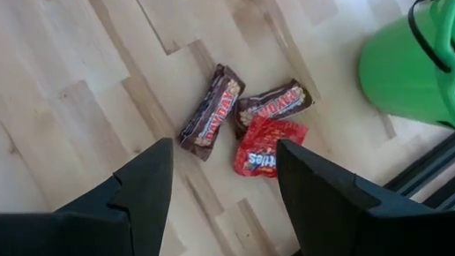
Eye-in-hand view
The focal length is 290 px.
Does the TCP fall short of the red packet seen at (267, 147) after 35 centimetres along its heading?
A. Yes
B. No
B
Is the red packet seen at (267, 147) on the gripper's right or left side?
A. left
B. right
B
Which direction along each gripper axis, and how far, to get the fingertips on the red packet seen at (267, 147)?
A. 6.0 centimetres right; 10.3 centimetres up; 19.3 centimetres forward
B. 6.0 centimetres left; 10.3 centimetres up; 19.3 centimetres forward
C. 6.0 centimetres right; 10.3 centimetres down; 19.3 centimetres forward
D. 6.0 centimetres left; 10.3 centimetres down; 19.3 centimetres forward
C
